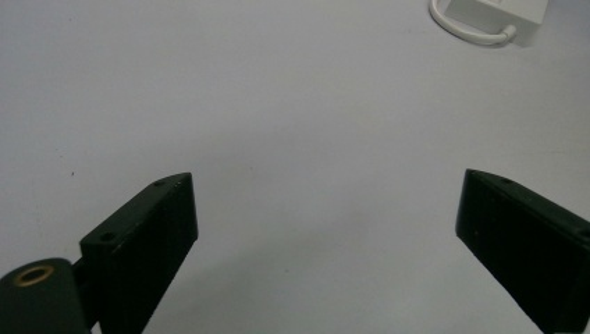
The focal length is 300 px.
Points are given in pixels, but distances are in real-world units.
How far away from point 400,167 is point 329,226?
0.204 ft

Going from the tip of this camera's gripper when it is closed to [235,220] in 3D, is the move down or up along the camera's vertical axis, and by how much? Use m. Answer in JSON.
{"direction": "down", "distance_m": 0.018}

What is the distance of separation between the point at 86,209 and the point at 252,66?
141 mm

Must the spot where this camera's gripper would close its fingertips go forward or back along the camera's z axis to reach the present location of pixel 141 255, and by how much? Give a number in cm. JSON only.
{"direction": "back", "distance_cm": 4.6}

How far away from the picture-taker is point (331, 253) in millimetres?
143

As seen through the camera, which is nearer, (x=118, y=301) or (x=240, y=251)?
(x=118, y=301)

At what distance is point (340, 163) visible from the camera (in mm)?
177

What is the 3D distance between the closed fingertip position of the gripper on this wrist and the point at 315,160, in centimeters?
6.3

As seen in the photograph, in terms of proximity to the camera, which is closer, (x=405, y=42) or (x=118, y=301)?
(x=118, y=301)

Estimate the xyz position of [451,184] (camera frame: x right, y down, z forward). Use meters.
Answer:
(0.093, 0.010, 0.179)

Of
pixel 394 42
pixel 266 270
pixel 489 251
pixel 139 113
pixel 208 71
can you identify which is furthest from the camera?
pixel 394 42

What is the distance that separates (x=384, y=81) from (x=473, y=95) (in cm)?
7.3

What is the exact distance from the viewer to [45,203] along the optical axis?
0.14m

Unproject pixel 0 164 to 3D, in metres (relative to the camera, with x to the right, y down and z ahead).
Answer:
(-0.146, -0.001, 0.148)

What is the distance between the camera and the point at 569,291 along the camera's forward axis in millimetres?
62

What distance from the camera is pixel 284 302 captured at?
12.7cm

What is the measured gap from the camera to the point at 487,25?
0.30 metres

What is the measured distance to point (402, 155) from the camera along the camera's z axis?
18.8 centimetres

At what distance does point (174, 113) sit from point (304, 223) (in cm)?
10.4

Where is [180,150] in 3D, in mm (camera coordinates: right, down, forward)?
(-64, -9, 167)

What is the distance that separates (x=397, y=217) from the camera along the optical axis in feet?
0.53

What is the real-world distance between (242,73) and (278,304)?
15.7 cm

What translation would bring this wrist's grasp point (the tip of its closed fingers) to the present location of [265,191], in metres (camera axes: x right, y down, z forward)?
(-0.025, 0.005, 0.045)

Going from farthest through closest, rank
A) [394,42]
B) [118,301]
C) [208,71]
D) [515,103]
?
1. [394,42]
2. [515,103]
3. [208,71]
4. [118,301]

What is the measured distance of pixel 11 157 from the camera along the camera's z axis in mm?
151

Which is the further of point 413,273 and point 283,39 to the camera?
point 283,39

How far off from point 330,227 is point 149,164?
10.0 cm
